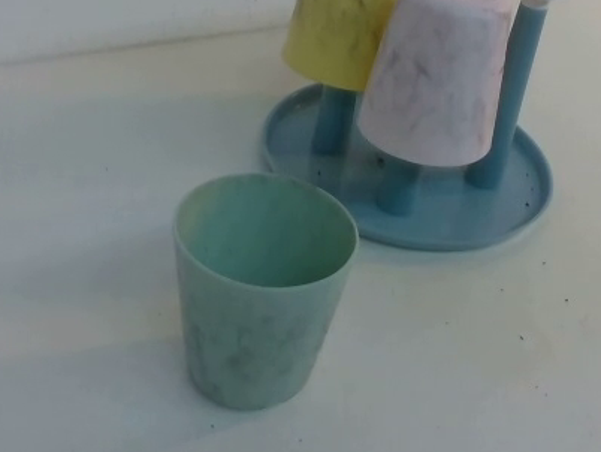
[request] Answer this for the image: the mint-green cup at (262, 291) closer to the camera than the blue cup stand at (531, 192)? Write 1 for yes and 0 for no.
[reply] 1
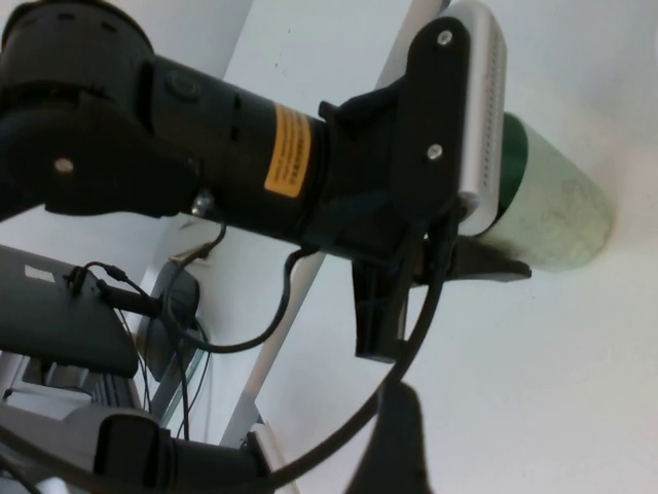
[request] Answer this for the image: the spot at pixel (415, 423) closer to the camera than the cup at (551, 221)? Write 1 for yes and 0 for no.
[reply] 1
